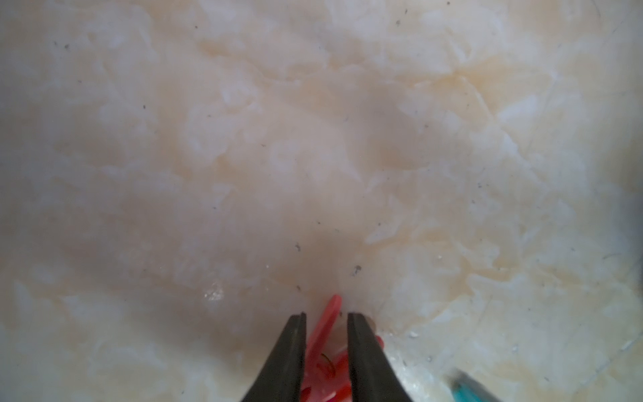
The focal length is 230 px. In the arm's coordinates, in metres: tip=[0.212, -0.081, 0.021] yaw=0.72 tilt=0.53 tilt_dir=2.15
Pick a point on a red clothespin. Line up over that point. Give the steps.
Red clothespin: pixel (325, 327)
Going straight down, the gripper lands at: (322, 310)
Gap right in the image ≈ 0.002 m
Gap up in the image ≈ -0.007 m
Image right, in the arm's axes = (cos(yaw), sin(yaw)) = (cos(0.72), sin(0.72)) = (0.752, 0.659)
Image up, in the arm's axes = (-sin(yaw), cos(yaw)) = (-0.659, 0.752)
Move = gap right · image right + gap up · image up = 0.002 · (0.752, 0.659) + (-0.007) · (-0.659, 0.752) = (0.006, -0.004) m
New position = tip + move = (0.212, -0.081) + (0.006, -0.004) = (0.218, -0.085) m
Distance to move = √(0.006² + (-0.004)²) = 0.007 m
Already lined up (within 0.02 m)? 0.007 < 0.02, so yes
